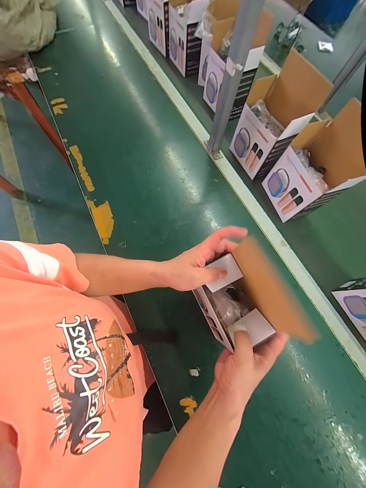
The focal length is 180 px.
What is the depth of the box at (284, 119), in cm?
46.0
